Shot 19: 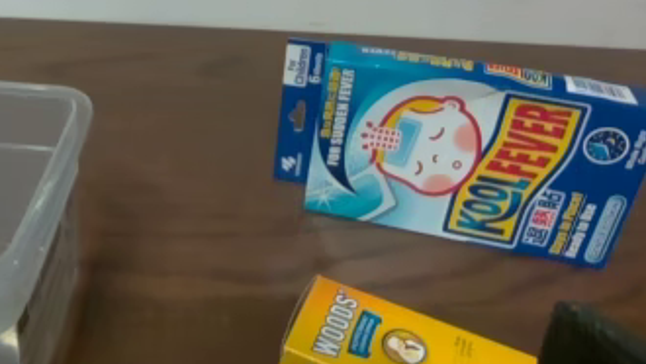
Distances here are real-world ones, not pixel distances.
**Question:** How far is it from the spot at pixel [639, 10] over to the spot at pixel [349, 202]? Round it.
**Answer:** 42 cm.

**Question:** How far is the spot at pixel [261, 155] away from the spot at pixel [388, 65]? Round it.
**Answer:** 13 cm.

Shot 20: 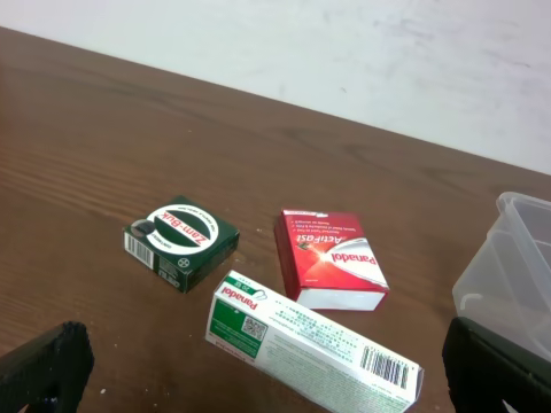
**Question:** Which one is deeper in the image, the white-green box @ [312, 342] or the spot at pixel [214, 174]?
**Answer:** The spot at pixel [214, 174].

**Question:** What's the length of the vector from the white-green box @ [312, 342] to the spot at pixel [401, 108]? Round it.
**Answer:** 46 cm.

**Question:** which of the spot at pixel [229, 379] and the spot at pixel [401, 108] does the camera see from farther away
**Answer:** The spot at pixel [401, 108].

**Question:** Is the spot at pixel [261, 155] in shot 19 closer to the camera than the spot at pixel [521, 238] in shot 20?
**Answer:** No.

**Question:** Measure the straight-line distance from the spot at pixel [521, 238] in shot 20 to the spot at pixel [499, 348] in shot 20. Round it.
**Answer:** 21 cm.

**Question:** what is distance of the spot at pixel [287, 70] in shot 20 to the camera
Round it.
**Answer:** 56 cm.

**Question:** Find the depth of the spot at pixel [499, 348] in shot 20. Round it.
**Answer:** 8 cm.

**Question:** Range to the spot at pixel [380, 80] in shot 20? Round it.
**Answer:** 55 cm.

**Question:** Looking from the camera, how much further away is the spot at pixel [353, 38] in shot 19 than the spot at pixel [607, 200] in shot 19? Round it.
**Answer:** 25 cm.

